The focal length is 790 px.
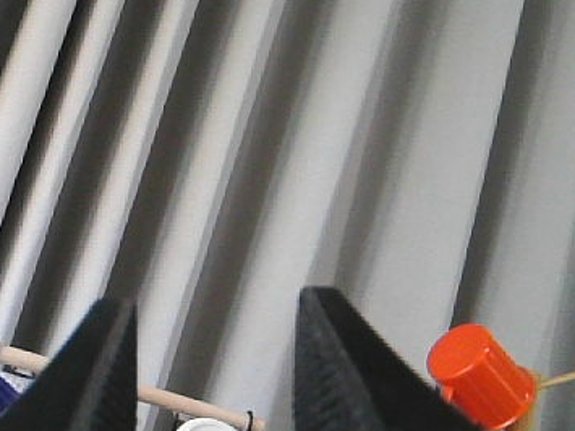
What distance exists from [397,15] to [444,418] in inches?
33.05

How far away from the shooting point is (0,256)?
756 millimetres

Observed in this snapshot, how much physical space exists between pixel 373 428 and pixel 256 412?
0.773 m

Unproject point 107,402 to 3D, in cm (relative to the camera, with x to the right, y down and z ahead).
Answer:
(-2.1, 2.1, 9.2)

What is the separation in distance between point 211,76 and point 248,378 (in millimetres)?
316

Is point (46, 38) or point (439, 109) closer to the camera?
point (46, 38)

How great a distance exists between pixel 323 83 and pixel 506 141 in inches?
9.84

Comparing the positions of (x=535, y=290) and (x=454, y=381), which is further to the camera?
(x=535, y=290)

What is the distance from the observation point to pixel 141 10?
2.693 feet

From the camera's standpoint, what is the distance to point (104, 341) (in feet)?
0.326

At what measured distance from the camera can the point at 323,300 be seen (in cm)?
11.1

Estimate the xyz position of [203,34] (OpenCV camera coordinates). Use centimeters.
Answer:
(-9.0, -19.4, 83.5)

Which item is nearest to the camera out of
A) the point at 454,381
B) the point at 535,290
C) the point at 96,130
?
the point at 454,381

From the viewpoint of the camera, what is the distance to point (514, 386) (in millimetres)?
741

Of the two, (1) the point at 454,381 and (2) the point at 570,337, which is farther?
(2) the point at 570,337

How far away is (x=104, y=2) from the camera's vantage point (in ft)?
2.561

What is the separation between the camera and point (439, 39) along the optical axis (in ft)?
3.012

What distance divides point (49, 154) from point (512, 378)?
0.477 meters

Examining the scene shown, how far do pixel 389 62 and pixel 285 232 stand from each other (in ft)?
0.792

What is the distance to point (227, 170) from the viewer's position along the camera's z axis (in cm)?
81.3

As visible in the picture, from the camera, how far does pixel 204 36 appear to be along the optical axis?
835 mm

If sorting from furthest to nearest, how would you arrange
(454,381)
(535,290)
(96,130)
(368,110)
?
(535,290) > (368,110) > (96,130) > (454,381)

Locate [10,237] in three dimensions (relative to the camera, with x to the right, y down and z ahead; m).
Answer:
(-0.268, 0.022, 0.757)
